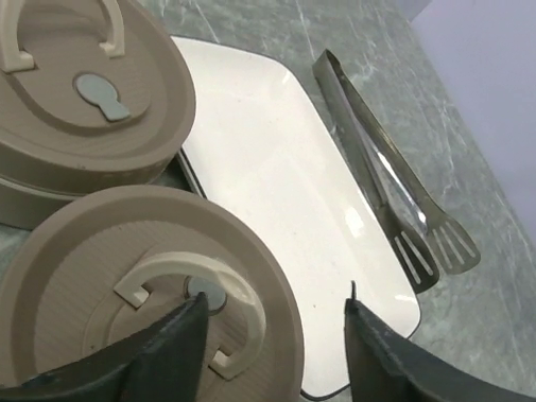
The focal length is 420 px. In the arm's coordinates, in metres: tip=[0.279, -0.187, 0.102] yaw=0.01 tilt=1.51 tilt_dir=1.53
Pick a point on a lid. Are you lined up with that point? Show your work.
Lid: pixel (103, 269)
Spot straight below the gripper: (261, 315)
Error right in the picture ~ -0.055 m
Error up in the picture ~ 0.008 m
Picture right, in the arm's axes = (cos(yaw), sin(yaw)) = (cos(0.01), sin(0.01)) = (1.000, 0.010)
Picture up, in the arm's axes = (-sin(yaw), cos(yaw)) = (-0.010, 1.000)
Move = error right * picture right + error up * picture up = -0.055 * (1.000, 0.010) + 0.008 * (-0.010, 1.000) = (-0.055, 0.007) m
Target = tip + move = (0.279, -0.187) + (-0.055, 0.007) = (0.224, -0.180) m
Distance to move = sqrt((-0.055)**2 + 0.007**2) = 0.055 m
Lined up (within 0.02 m)? 0.055 >= 0.02, so no
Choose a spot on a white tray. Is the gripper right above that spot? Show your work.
White tray: pixel (265, 159)
Spot straight below the gripper: (261, 315)
Error right in the picture ~ 0.037 m
Error up in the picture ~ 0.168 m
Picture right, in the arm's axes = (cos(yaw), sin(yaw)) = (cos(0.01), sin(0.01)) = (1.000, 0.010)
Picture up, in the arm's axes = (-sin(yaw), cos(yaw)) = (-0.010, 1.000)
Move = error right * picture right + error up * picture up = 0.037 * (1.000, 0.010) + 0.168 * (-0.010, 1.000) = (0.035, 0.168) m
Target = tip + move = (0.279, -0.187) + (0.035, 0.168) = (0.314, -0.019) m
Distance to move = sqrt(0.035**2 + 0.168**2) = 0.172 m
Lined up (within 0.02 m)? 0.172 >= 0.02, so no
